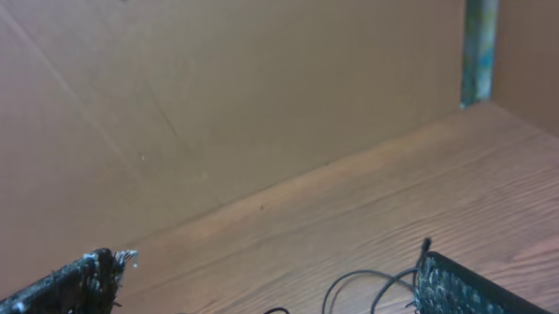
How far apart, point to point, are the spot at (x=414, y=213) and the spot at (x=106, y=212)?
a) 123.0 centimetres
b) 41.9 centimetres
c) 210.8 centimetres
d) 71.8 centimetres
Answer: d)
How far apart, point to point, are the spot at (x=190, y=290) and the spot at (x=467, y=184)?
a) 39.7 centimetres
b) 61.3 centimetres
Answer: b)
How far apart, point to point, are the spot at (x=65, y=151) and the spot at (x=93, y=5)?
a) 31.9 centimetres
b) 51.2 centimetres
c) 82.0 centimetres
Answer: a)
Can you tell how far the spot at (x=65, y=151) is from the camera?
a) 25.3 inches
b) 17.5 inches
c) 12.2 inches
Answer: a)
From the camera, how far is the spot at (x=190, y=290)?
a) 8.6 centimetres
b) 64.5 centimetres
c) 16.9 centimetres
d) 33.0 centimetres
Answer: b)
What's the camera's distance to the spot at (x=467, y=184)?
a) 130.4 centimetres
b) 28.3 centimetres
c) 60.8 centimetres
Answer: c)
